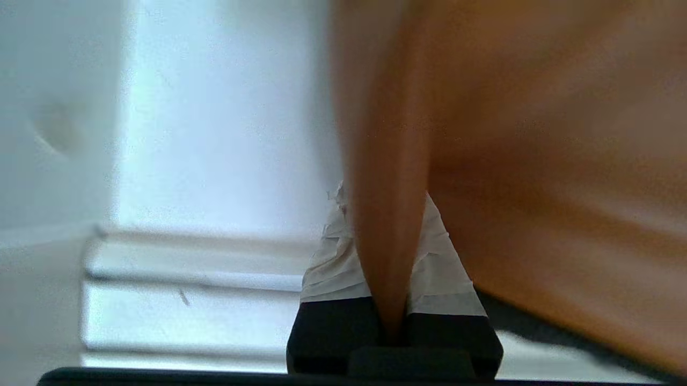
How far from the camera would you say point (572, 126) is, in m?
0.141 m.
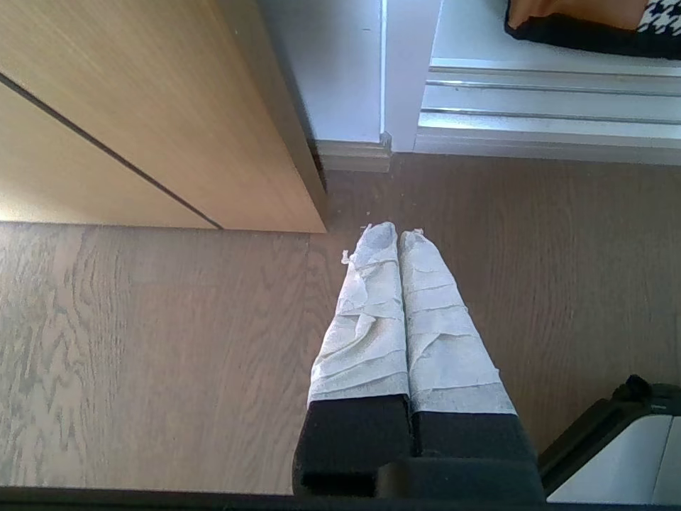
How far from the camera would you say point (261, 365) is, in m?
0.660 m.
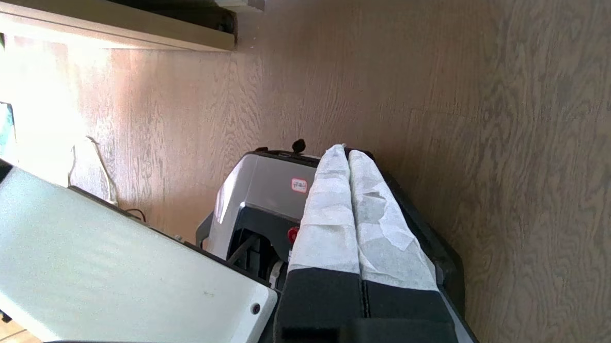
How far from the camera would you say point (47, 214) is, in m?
0.205 m.
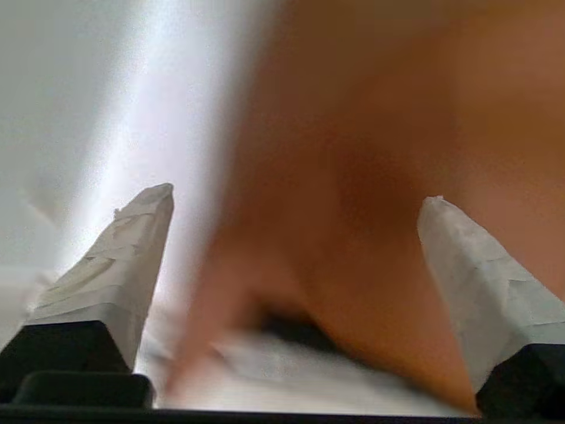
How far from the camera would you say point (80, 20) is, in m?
0.195 m.
